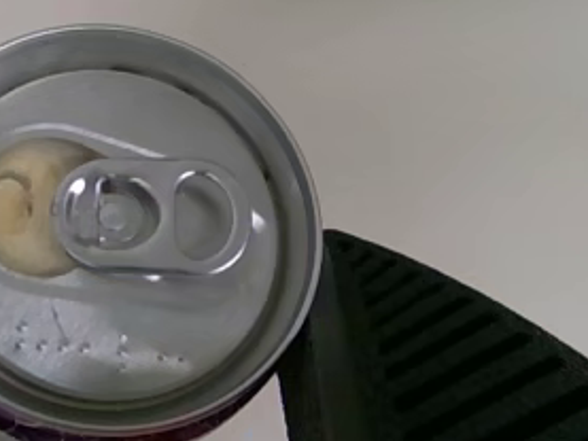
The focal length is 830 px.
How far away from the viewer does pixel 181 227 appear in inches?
4.31

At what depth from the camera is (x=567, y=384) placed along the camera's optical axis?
0.094 meters

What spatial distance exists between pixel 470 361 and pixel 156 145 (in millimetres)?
49

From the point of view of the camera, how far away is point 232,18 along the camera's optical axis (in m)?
0.338

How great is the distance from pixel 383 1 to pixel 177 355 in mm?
294

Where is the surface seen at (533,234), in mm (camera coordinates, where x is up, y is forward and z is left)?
(-5, 357, -95)

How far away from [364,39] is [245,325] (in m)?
0.269

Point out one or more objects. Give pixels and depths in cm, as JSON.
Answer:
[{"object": "can", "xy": [100, 247], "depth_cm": 10.4}]

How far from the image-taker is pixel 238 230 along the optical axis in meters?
0.110

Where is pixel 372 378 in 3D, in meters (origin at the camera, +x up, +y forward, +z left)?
(-0.018, 0.098, -0.009)

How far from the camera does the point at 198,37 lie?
0.329 metres

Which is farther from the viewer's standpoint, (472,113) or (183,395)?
(472,113)

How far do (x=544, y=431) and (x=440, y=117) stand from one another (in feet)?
0.921

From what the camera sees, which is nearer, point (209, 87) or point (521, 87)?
point (209, 87)

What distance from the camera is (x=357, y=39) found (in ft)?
1.177

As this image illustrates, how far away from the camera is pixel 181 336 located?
0.105 metres

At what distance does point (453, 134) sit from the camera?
36.0 cm

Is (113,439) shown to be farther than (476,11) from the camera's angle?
No
